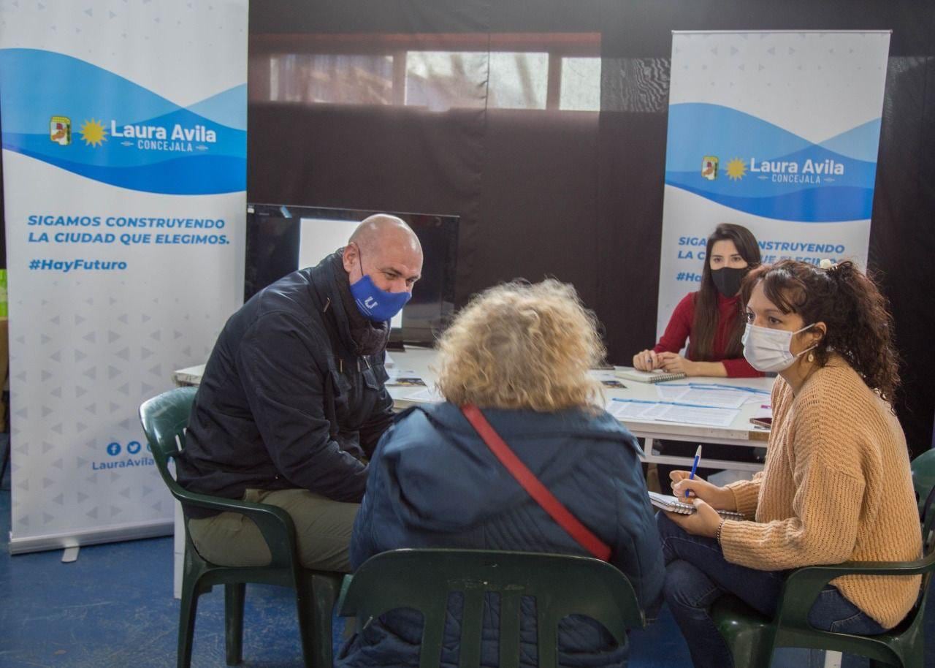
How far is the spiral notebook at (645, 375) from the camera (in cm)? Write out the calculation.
Edge pixels: (613, 374), (684, 377)
Actual span ~ 28.5 cm
Apparent span = sqrt((684 - 613)**2 + (377 - 374)**2) = 71 px
Focal length ~ 810 px
Depth = focal length * actual span / apparent span = 810 * 28.5 / 71 = 325.1 cm
